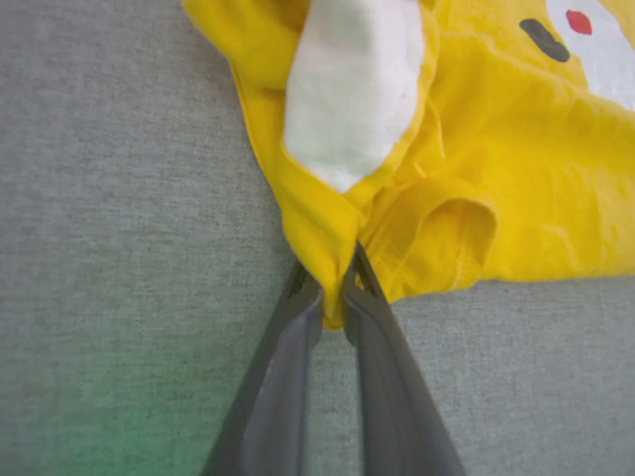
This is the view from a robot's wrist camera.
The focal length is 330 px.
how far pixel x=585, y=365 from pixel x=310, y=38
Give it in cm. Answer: 15.3
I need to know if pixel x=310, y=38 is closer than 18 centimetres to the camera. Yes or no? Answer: yes
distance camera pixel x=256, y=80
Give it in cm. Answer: 9.6
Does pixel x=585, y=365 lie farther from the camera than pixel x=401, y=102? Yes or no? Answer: yes
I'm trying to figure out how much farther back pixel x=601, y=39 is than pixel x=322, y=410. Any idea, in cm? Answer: 7.6
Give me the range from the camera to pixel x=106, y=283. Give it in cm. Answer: 8.5
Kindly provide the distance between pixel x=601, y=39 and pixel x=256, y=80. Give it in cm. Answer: 20.6
